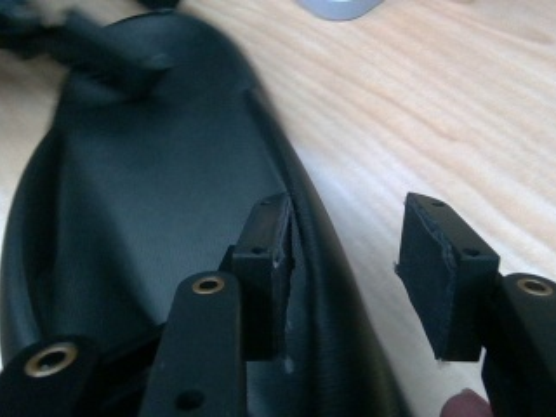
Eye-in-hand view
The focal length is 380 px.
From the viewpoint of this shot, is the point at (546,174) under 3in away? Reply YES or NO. NO
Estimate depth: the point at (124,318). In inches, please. 5
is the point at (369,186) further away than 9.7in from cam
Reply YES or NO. NO
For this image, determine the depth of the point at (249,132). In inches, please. 7
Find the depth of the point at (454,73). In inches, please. 8
